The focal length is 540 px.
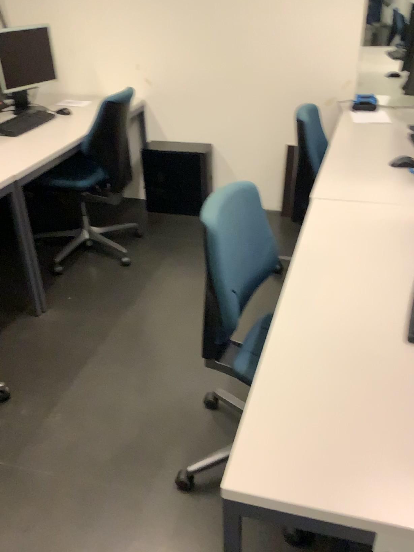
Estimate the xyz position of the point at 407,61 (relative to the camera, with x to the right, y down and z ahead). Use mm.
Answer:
(1088, -1163, 2913)

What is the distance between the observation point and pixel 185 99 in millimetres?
3681

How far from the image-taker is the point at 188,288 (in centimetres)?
299

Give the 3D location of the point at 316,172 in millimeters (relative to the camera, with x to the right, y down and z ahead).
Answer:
(518, -489, 2539)

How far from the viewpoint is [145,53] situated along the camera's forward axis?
361cm

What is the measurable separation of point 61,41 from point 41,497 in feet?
10.1

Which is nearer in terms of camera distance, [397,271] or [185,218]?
[397,271]

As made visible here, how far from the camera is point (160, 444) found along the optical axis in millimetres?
1980

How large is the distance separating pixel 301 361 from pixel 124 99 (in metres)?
2.74

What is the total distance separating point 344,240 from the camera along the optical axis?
5.87ft

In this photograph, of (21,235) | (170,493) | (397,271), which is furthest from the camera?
(21,235)

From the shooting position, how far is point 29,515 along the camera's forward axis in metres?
1.72

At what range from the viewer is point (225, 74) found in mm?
3527

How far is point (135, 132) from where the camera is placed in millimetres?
3668

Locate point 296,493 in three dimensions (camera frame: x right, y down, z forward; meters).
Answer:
(0.15, 0.37, 0.90)

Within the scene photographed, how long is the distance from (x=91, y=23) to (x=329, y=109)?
5.50 ft

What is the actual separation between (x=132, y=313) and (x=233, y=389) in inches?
31.8

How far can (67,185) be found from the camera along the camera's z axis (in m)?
2.99

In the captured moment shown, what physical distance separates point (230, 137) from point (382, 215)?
197cm

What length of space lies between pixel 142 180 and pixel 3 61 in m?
1.17

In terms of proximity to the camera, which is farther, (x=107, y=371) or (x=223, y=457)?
(x=107, y=371)

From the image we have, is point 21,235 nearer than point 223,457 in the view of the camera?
No

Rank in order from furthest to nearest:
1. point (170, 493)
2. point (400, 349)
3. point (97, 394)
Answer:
point (97, 394), point (170, 493), point (400, 349)
